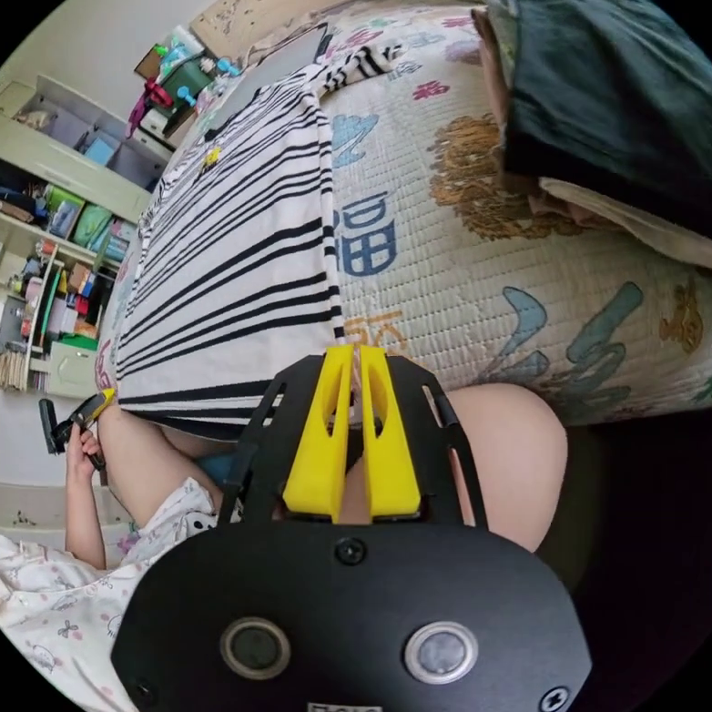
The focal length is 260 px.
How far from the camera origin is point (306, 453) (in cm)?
7.1

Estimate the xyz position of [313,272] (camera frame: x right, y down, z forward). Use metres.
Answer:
(-0.040, -0.079, 0.235)

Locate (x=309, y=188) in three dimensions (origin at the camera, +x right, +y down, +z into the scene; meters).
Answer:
(-0.055, -0.195, 0.260)

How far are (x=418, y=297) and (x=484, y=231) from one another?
79mm

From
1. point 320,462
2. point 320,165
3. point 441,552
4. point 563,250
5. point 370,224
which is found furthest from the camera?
point 320,165

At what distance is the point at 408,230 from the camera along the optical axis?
211 millimetres

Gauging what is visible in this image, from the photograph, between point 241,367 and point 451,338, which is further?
point 241,367

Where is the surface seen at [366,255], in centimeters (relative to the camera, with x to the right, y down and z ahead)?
(1.0, -9.3, 22.6)

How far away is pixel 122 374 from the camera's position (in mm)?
432

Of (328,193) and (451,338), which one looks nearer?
(451,338)

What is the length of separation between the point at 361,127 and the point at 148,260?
558 millimetres

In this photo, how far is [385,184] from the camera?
0.23 meters

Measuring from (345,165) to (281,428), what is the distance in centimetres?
31.4

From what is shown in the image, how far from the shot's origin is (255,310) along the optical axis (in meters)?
0.25

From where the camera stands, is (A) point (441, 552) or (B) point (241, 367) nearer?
(A) point (441, 552)

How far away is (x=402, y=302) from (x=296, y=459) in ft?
0.55

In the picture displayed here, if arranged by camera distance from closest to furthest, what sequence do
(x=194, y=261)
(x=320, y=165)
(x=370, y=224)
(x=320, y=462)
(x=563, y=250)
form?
(x=320, y=462), (x=563, y=250), (x=370, y=224), (x=320, y=165), (x=194, y=261)

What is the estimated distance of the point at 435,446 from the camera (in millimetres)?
72

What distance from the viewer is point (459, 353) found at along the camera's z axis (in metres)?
0.19

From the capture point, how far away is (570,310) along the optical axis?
0.492 feet

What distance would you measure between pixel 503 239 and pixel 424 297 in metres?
0.08

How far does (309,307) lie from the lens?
0.23 meters
